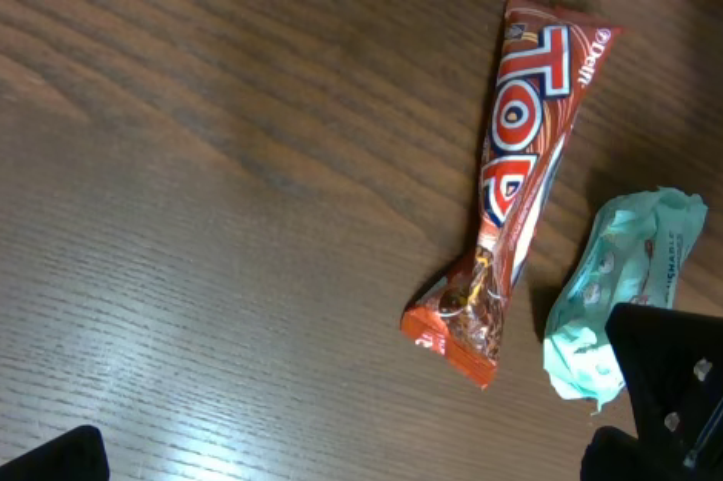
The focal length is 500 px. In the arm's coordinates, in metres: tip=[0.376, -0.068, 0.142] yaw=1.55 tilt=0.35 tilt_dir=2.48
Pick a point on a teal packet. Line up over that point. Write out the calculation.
Teal packet: pixel (649, 222)
Going straight down, the gripper lands at: (274, 292)
Offset right in the picture ~ 0.176 m
Offset up in the picture ~ 0.036 m
Picture right, in the arm's axes = (cos(yaw), sin(yaw)) = (cos(1.55), sin(1.55)) = (0.021, 1.000)
Picture up, in the arm's axes = (-sin(yaw), cos(yaw)) = (-1.000, 0.021)
Move = offset right * picture right + offset up * picture up = 0.176 * (0.021, 1.000) + 0.036 * (-1.000, 0.021) = (-0.032, 0.177) m
Target = tip + move = (0.376, -0.068) + (-0.032, 0.177) = (0.344, 0.109) m
Length of the move = sqrt((-0.032)**2 + 0.177**2) = 0.180 m
Lined up before moving (within 0.02 m)? 0.180 >= 0.02, so no
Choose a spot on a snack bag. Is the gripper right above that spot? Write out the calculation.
Snack bag: pixel (557, 40)
Going straight down, the gripper lands at: (274, 292)
Offset right in the picture ~ 0.120 m
Offset up in the picture ~ 0.115 m
Picture right, in the arm's axes = (cos(yaw), sin(yaw)) = (cos(1.55), sin(1.55)) = (0.021, 1.000)
Picture up, in the arm's axes = (-sin(yaw), cos(yaw)) = (-1.000, 0.021)
Move = offset right * picture right + offset up * picture up = 0.120 * (0.021, 1.000) + 0.115 * (-1.000, 0.021) = (-0.112, 0.122) m
Target = tip + move = (0.376, -0.068) + (-0.112, 0.122) = (0.264, 0.054) m
Length of the move = sqrt((-0.112)**2 + 0.122**2) = 0.166 m
Lined up (within 0.02 m)? 0.166 >= 0.02, so no
